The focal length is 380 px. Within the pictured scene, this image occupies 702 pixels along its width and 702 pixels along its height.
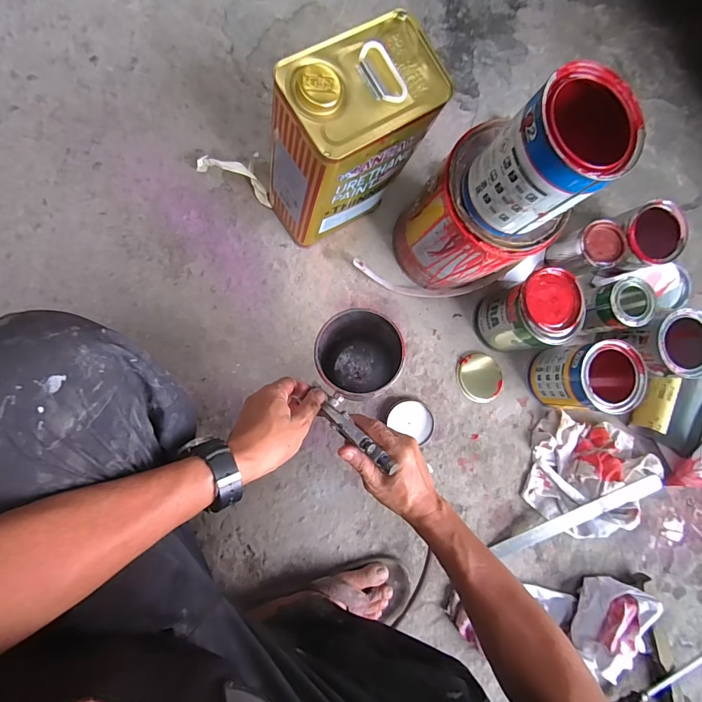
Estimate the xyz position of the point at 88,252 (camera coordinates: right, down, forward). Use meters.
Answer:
(-0.394, -0.147, 0.579)

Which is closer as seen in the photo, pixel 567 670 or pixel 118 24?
pixel 567 670

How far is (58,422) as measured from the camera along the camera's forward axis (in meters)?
0.245

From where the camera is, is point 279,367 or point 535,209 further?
point 279,367

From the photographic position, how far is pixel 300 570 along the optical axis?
59.8 cm

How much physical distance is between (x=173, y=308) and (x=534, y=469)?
24.77 inches

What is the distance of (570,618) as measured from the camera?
61.0cm

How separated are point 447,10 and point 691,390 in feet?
2.559

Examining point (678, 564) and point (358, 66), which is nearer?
point (358, 66)

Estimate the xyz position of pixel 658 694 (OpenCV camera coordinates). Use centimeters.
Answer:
(49.9, 55.7, 61.6)

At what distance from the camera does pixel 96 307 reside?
0.581 m

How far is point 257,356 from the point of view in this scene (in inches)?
23.52

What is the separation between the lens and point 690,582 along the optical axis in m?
0.660

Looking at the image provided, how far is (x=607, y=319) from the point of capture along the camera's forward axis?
0.570 m

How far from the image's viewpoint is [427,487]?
436mm

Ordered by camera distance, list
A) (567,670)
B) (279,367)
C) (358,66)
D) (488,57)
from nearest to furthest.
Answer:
1. (567,670)
2. (358,66)
3. (279,367)
4. (488,57)

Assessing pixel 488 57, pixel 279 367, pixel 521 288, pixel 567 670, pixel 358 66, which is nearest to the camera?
pixel 567 670

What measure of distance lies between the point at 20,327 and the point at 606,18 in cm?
98.9

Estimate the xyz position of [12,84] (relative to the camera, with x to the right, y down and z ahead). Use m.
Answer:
(-0.496, -0.391, 0.570)

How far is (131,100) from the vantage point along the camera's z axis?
58.7cm

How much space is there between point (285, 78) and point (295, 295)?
0.974 feet

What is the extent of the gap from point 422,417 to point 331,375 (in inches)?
9.24

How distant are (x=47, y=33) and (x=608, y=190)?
933mm
